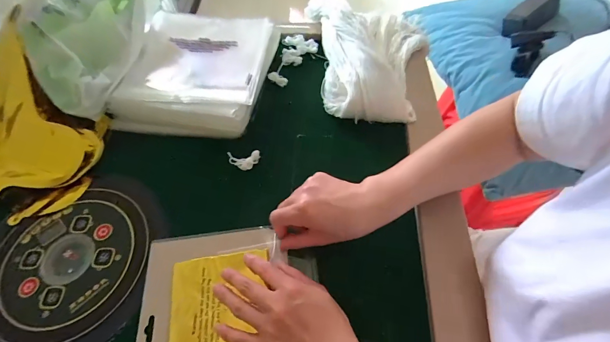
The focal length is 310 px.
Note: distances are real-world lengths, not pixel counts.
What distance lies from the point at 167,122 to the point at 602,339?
50.4 centimetres

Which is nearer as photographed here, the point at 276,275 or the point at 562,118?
the point at 562,118

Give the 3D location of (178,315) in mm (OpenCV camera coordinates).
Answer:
(-135, 154, 332)

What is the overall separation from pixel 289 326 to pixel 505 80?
67.6 cm

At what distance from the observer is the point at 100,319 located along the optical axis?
0.34m

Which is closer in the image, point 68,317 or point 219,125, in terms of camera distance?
point 68,317

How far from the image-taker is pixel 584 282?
0.21 m

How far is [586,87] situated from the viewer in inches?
9.12

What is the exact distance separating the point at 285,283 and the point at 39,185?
14.22 inches

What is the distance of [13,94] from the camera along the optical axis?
45.1 cm

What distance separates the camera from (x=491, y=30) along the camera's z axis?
0.74m

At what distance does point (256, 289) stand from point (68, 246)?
26.5 centimetres

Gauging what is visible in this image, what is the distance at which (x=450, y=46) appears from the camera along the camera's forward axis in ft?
2.60

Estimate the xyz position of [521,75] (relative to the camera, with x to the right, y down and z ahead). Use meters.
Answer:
(0.453, -0.201, 0.651)

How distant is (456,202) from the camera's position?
14.16 inches

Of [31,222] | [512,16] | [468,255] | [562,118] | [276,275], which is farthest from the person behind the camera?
[512,16]

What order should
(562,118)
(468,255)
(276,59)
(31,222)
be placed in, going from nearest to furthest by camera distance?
(562,118), (468,255), (31,222), (276,59)

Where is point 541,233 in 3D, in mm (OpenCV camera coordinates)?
(201, 53, 264)

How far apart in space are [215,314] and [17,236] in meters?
0.28

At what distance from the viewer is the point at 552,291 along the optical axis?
22.5 cm

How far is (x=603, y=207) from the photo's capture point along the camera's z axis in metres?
0.22

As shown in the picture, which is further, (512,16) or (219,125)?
(512,16)

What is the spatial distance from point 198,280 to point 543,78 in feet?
1.31
